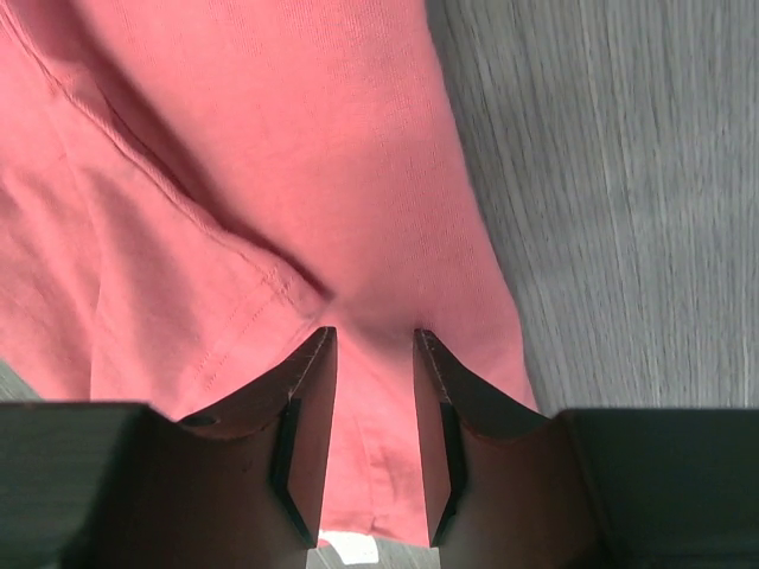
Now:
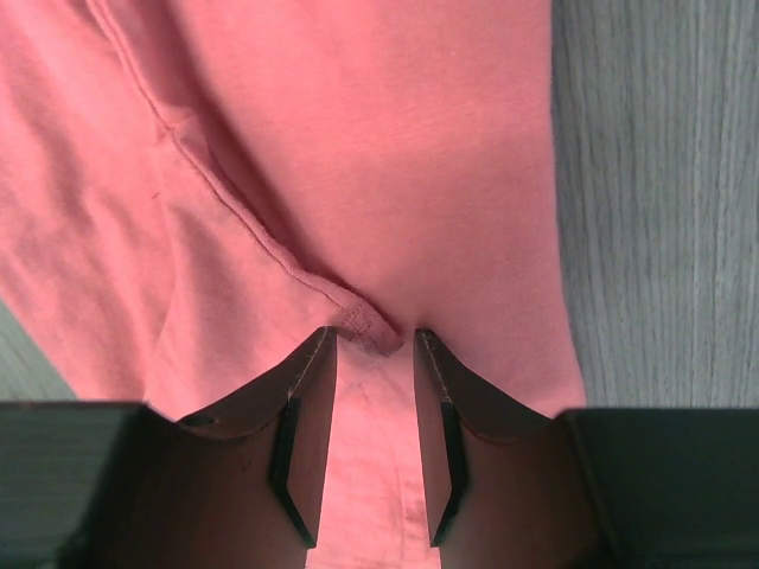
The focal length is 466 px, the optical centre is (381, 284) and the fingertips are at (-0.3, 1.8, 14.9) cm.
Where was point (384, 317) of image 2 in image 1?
[306, 278]
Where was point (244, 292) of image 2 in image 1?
[170, 252]
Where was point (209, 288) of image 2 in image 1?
[133, 249]
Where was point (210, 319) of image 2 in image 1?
[140, 281]
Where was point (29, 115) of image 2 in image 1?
out of view
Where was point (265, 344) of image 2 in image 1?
[201, 305]
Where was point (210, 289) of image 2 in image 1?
[135, 250]
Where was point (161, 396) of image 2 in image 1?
[106, 368]
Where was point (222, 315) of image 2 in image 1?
[152, 277]
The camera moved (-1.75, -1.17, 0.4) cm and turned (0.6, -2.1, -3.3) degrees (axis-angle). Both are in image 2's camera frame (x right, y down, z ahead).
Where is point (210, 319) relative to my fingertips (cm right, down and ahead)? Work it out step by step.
Same point in image 1: (140, 281)
Lens distortion: small
Corrected for the turn = (140, 281) rotated by (-0.6, 2.1, 3.3) degrees = (162, 273)
Disparity in x = 162 - 210 = -48 px
Pixels from centre = 162 - 381 = -219 px
Depth = (focal length * move right - pixels from centre * move ahead) / disparity = (466 * (-1.75) - (-219) * 0.4) / (-48) = (-815.5 - (-87.6)) / (-48) = -727.9 / (-48) = 15.2 cm
Right of the camera = (x - centre x) * depth / focal length = (210 - 381) * 15.2 / 466 = -5.6 cm
Down from the camera = (y - centre y) * depth / focal length = (319 - 284) * 15.2 / 466 = 1.1 cm
From the fingertips = (right, down, depth) - fingertips = (-5.6, 1.1, 15.2) - (-0.3, 1.8, 14.9) = (-5.3, -0.7, 0.3) cm
Between the fingers? no
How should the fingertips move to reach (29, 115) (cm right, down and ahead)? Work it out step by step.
Same point in image 1: out of view, so can't triangulate
Depth: about 15.0 cm
Right of the camera: about -11.5 cm
Down from the camera: about -5.5 cm
From the fingertips = (right, down, depth) - fingertips = (-11.5, -5.5, 15.0) - (-0.3, 1.8, 14.9) = (-11.2, -7.3, 0.1) cm
Between the fingers? no
